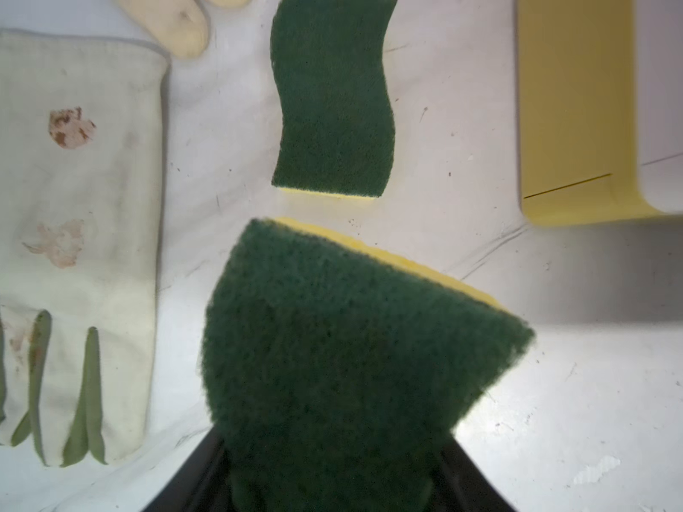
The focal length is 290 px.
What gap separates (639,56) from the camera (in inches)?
4.69

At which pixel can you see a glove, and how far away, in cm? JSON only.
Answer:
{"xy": [51, 222], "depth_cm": 18.0}

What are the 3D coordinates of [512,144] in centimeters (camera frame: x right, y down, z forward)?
(11.3, -7.0, 19.5)

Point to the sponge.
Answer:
(348, 355)

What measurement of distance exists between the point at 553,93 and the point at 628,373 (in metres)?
0.18

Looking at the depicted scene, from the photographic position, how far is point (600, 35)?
0.441ft

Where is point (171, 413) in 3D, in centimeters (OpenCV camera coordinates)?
(-11.7, 10.1, 19.3)

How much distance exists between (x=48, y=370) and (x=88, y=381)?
0.089 ft

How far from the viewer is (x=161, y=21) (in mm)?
178

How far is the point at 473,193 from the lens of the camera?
195mm

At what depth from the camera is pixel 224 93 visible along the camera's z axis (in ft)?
0.62

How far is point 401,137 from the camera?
193mm

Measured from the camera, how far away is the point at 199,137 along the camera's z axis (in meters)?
0.19

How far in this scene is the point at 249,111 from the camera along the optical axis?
0.19 m

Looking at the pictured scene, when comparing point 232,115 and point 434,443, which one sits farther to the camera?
point 232,115

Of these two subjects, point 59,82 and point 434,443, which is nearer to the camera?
point 434,443

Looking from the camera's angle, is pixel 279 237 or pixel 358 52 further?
pixel 358 52

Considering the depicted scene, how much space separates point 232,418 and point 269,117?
6.88 inches

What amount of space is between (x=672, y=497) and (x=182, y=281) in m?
0.35
